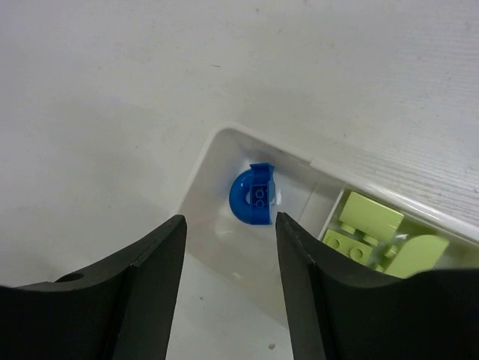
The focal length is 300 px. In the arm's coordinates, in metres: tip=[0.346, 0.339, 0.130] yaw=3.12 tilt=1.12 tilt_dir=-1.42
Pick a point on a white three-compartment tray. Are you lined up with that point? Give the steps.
White three-compartment tray: at (232, 254)
Where the gripper would land if lowered vertically: (277, 230)
Offset right in the image ≈ -0.040 m
Offset up in the image ≈ -0.019 m
Image right, in the arm's axes = (cos(yaw), sin(yaw)) = (cos(3.12), sin(3.12)) = (-1.000, 0.022)
Image up, in the arm's axes = (-sin(yaw), cos(yaw)) = (-0.022, -1.000)
Move = offset right * image right + offset up * image up = -0.040 * (-1.000, 0.022) + (-0.019) * (-0.022, -1.000) = (0.040, 0.018) m
Target = tip + move = (0.346, 0.339) + (0.040, 0.018) = (0.386, 0.357) m
Distance to move = sqrt(0.040^2 + 0.018^2) = 0.044 m
Lined up (within 0.02 m)? 0.044 >= 0.02, so no
